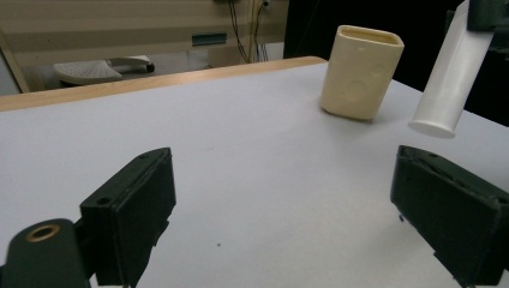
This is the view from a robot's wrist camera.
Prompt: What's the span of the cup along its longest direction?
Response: 13.1 centimetres

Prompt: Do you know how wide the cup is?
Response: 8.2 centimetres

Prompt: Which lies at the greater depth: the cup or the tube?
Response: The cup

